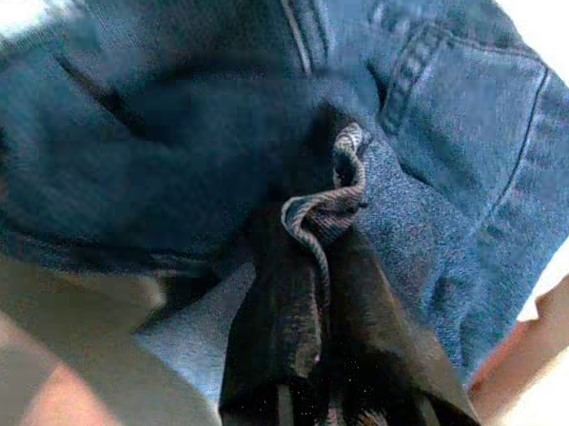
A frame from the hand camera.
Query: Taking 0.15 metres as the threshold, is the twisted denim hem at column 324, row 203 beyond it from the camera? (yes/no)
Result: No.
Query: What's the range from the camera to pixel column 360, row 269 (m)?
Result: Pixel column 360, row 269 sits about 0.067 metres away.
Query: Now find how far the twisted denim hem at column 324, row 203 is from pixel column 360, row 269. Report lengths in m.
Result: ~0.015 metres
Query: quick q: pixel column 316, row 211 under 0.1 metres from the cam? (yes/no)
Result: Yes.
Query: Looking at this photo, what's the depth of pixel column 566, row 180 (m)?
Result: It's 0.139 metres away.
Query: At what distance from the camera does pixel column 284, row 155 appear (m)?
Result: Approximately 0.106 metres.
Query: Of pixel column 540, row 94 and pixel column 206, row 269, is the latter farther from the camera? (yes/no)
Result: No.
